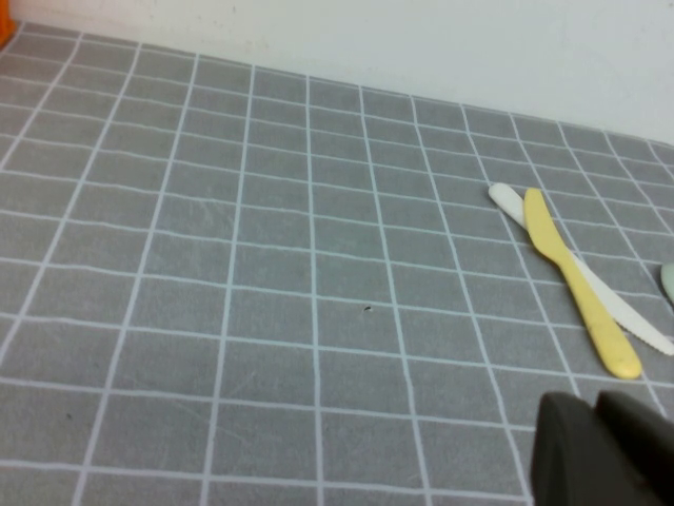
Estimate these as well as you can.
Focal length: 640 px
Question: What depth does the camera see the spot at [476, 34] at in cm? No need to be exact. Format: JSON
Answer: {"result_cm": 58}

Question: Which is farther from the spot the photo was taken from, the spot at [58, 72] or the spot at [581, 61]? Format: JSON
Answer: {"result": "spot at [581, 61]"}

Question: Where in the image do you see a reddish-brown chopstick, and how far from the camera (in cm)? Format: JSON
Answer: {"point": null, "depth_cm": null}

